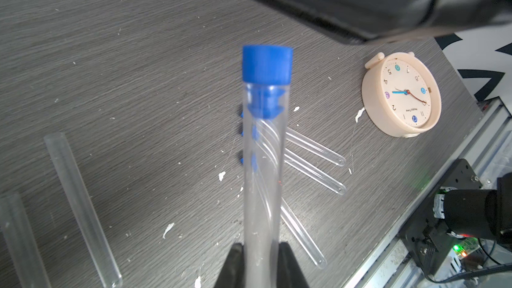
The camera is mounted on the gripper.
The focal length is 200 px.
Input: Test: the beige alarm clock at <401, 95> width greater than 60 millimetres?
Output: yes
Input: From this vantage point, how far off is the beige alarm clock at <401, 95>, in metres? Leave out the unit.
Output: 0.315
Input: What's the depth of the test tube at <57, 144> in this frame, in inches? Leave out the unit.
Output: 7.9
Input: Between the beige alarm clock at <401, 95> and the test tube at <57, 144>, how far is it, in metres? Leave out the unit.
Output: 0.439
